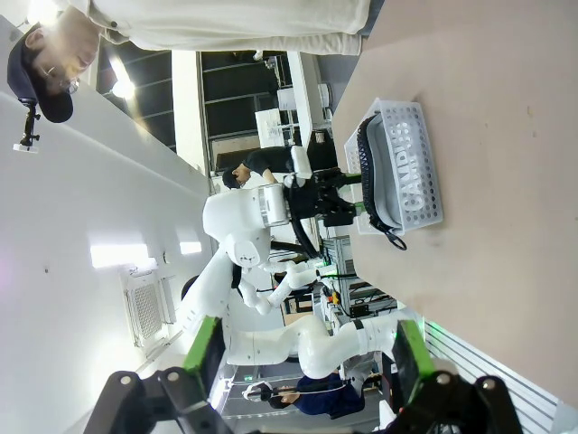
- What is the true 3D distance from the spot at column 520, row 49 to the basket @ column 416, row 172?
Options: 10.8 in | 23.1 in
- 10.8 in
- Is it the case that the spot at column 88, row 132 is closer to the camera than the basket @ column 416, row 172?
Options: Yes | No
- No
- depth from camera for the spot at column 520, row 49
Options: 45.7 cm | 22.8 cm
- 22.8 cm
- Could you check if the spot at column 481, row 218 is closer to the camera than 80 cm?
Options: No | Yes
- Yes
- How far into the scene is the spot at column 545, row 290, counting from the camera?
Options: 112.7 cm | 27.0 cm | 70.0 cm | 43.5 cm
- 27.0 cm
